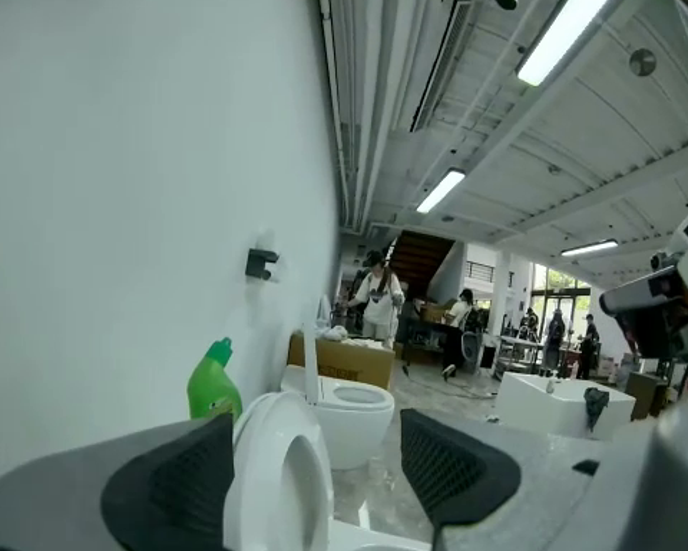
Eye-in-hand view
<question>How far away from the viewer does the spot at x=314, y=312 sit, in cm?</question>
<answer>287.6 centimetres</answer>
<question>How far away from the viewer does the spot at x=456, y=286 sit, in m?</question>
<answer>4.528 metres</answer>
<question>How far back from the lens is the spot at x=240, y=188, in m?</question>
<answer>0.636 metres</answer>
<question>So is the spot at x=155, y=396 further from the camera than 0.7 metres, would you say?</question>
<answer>no</answer>
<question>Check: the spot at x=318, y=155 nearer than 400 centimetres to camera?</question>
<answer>yes</answer>
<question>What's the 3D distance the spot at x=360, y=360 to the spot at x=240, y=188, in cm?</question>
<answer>140.1 centimetres</answer>
